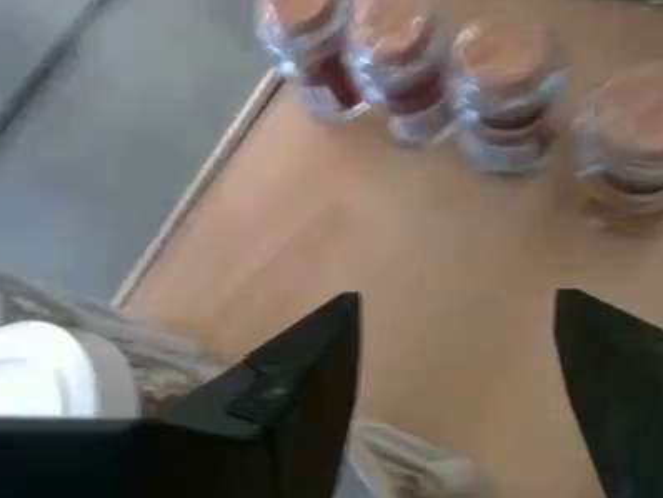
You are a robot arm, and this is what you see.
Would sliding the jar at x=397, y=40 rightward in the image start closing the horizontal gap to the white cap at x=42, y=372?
no
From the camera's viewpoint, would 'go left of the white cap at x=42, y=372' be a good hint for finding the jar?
no
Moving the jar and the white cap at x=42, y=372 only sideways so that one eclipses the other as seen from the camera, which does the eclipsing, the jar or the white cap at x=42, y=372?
the white cap
